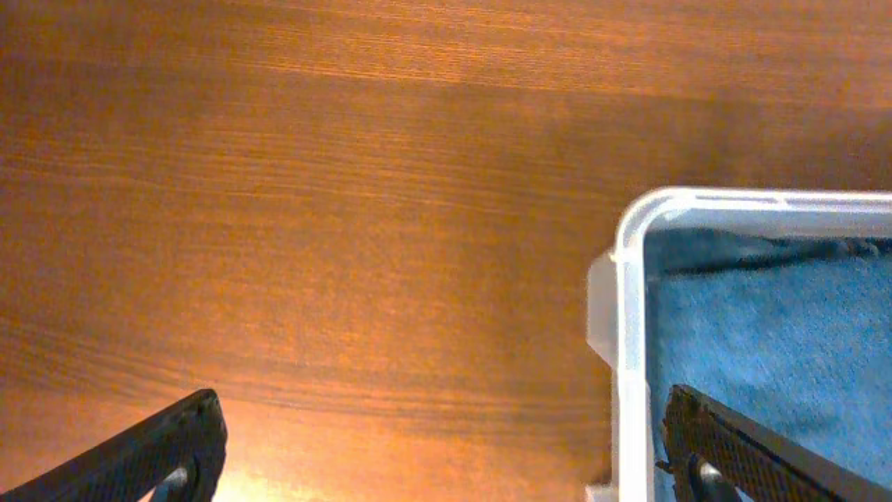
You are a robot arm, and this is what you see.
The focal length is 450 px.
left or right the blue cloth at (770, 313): Right.
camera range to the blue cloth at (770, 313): 8.7 inches.
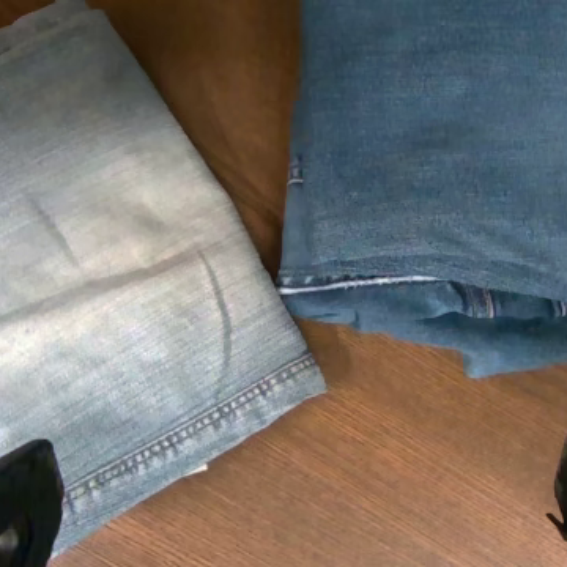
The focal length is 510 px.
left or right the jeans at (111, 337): Left.
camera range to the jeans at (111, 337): 9.7 inches.
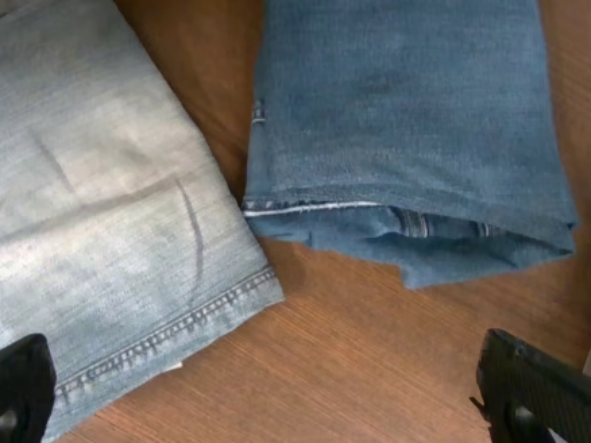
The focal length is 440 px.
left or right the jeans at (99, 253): Left.
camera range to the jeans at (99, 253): 9.7 inches.
